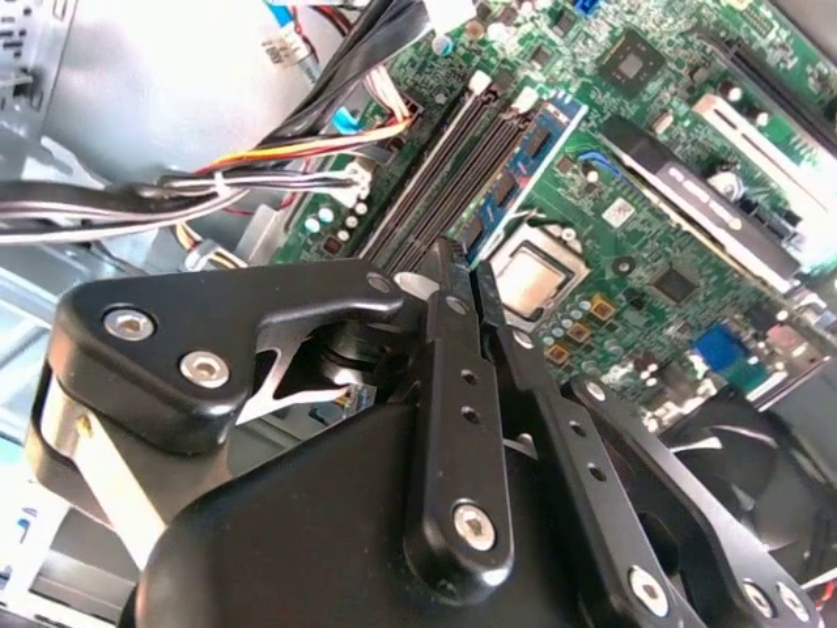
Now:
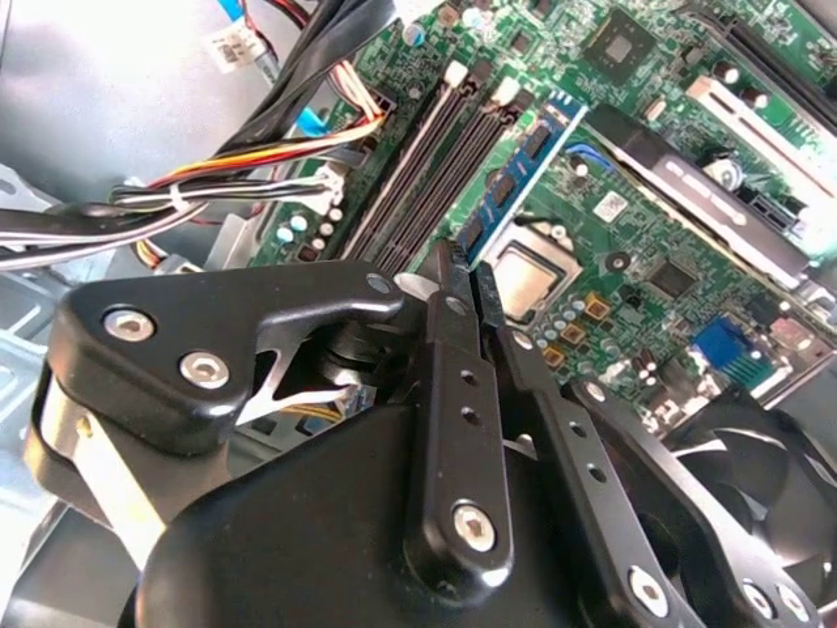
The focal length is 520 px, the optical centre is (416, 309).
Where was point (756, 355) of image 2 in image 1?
[753, 360]
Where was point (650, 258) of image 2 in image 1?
[654, 263]
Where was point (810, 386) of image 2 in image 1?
[802, 390]
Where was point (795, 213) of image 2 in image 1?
[793, 226]
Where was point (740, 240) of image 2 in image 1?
[736, 244]
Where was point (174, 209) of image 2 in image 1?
[217, 195]
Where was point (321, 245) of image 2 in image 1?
[345, 237]
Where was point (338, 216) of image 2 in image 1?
[363, 210]
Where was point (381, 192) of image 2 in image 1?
[405, 189]
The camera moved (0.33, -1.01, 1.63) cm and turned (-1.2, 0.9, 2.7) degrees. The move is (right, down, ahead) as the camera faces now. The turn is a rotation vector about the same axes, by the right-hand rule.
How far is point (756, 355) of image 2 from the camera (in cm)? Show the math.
In image 1: (753, 360)
Lens distortion: small
Corrected for the turn = (753, 360) rotated by (1.2, -0.9, -2.7) degrees = (743, 333)
Disparity in y = 333 - 355 = -22 px
Pixels from centre = 333 - 309 = 24 px
Depth = (focal length * move down - pixels from centre * move ahead) / disparity = (520 * (-1.01) - 24 * 1.63) / (-22) = (-525.2 - 39.12) / (-22) = -564.32 / (-22) = 25.7 cm
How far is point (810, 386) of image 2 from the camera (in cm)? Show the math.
In image 1: (802, 390)
Lens distortion: small
Corrected for the turn = (802, 390) rotated by (1.2, -0.9, -2.7) degrees = (792, 360)
Disparity in y = 360 - 386 = -26 px
Pixels from centre = 360 - 309 = 51 px
Depth = (focal length * move down - pixels from centre * move ahead) / disparity = (520 * (-1.01) - 51 * 1.63) / (-26) = (-525.2 - 83.13) / (-26) = -608.33 / (-26) = 23.4 cm
